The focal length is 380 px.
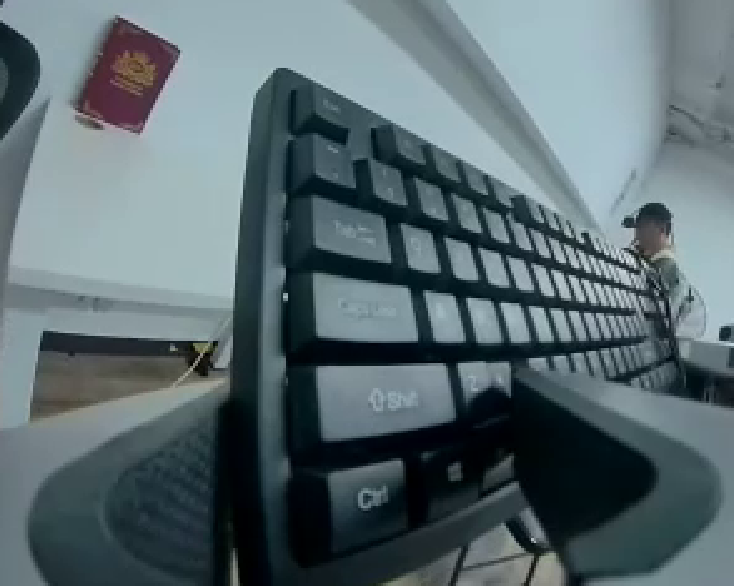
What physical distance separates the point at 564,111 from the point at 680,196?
124.24 inches

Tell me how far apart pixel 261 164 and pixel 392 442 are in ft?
0.282

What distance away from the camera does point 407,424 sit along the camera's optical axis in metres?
0.104

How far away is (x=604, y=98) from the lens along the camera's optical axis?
1707 millimetres

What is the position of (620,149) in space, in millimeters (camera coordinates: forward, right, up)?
(2335, 1895, 977)

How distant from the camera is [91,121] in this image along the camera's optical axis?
2.055 feet

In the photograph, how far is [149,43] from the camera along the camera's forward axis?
0.601 meters

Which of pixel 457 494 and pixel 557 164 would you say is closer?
pixel 457 494

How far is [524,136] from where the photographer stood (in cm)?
172.6

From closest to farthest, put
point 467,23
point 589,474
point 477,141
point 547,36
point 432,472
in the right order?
1. point 589,474
2. point 432,472
3. point 467,23
4. point 547,36
5. point 477,141

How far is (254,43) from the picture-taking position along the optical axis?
755mm

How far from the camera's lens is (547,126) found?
1.493 meters

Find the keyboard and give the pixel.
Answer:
(402, 296)

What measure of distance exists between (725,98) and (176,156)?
154.31 inches

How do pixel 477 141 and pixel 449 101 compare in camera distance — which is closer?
pixel 449 101

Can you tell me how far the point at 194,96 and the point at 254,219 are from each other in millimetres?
880

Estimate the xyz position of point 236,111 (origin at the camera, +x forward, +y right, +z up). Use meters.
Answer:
(0.855, -0.339, 0.448)

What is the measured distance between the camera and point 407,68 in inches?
41.72
